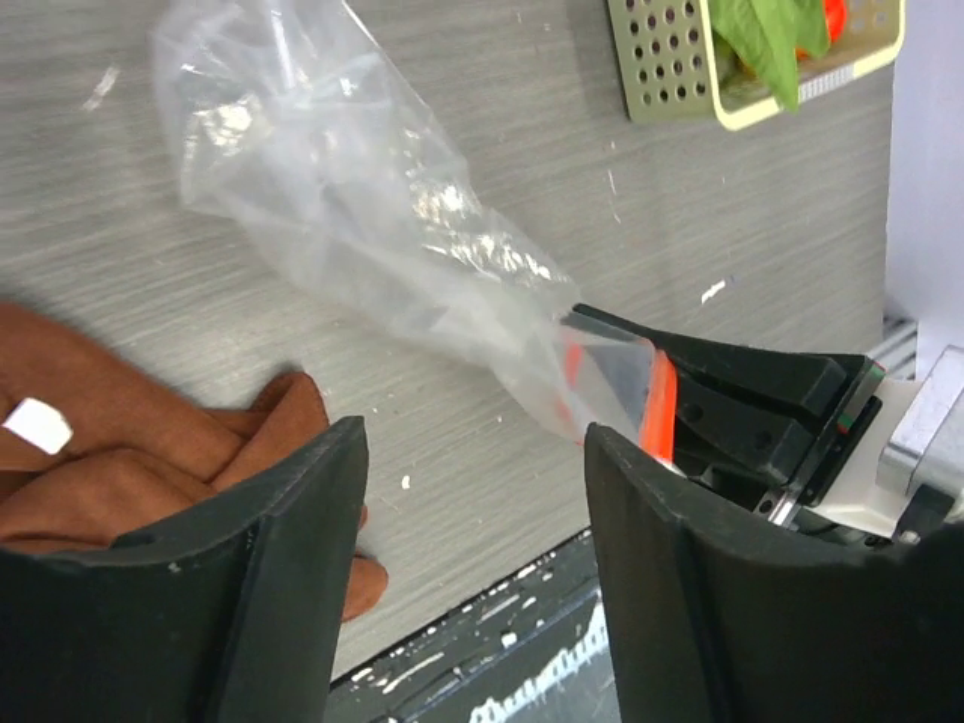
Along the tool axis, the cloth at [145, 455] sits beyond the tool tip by 7 centimeters.
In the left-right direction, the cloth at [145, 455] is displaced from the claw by 16 centimeters to the left.
